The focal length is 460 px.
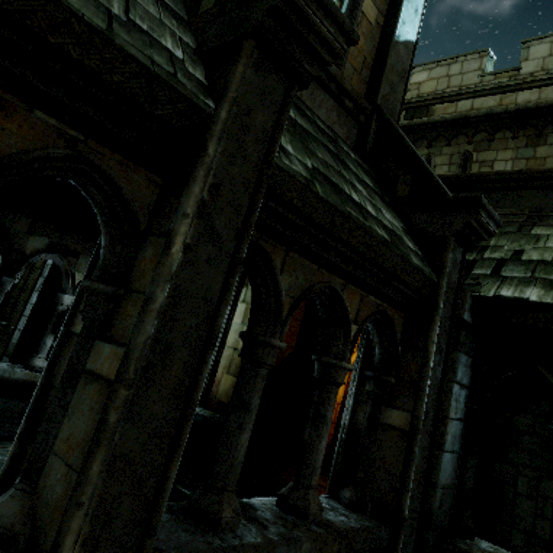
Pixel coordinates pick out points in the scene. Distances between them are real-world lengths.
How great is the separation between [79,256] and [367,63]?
569 cm

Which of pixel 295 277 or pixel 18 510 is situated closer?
pixel 18 510

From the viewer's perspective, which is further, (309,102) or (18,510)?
(309,102)

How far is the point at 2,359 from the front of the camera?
37.0 ft

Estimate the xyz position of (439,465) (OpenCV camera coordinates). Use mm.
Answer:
(1614, 1823, 4752)

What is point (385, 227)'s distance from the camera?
14.6ft

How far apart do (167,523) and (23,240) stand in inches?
228

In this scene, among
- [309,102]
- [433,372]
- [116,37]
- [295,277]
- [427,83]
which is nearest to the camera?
[116,37]

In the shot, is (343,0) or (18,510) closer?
(18,510)

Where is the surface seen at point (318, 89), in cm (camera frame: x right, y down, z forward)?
(52, -233, 548)

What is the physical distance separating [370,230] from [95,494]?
264 centimetres

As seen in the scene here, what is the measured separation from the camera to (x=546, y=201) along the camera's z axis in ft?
20.4

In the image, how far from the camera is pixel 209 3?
3215mm

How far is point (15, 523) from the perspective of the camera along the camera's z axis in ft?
7.99

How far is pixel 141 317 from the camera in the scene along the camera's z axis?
235 centimetres

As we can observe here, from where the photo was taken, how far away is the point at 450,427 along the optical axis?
4861 mm

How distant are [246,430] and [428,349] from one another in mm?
2124

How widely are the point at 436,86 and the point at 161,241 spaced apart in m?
11.5

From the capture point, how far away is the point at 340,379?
4.26m

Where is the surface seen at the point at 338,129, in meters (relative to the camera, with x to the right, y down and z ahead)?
(0.82, -1.93, 5.84)

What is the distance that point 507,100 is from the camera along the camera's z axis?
1023 centimetres

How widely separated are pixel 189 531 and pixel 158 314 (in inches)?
62.8

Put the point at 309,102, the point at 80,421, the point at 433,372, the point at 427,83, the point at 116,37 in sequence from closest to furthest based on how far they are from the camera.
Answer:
the point at 116,37 < the point at 80,421 < the point at 433,372 < the point at 309,102 < the point at 427,83
